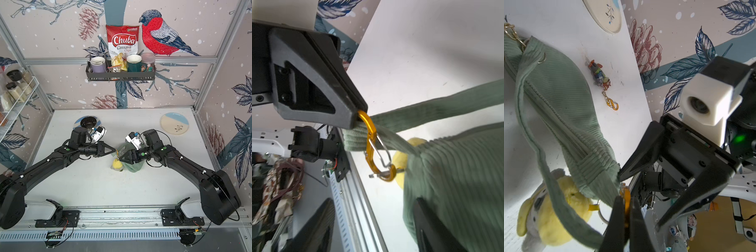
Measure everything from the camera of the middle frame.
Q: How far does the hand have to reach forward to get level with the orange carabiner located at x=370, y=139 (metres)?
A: 0.018
